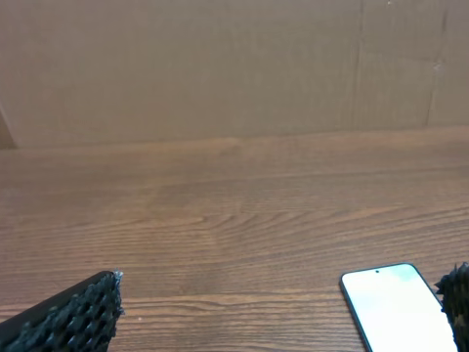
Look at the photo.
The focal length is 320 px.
hand lateral shift for the phone (millimetres; count right as positive): +107
TCP vertical move in camera frame for the phone: down
the phone forward offset from the fingertips along the gripper's pointing direction (millimetres): 111
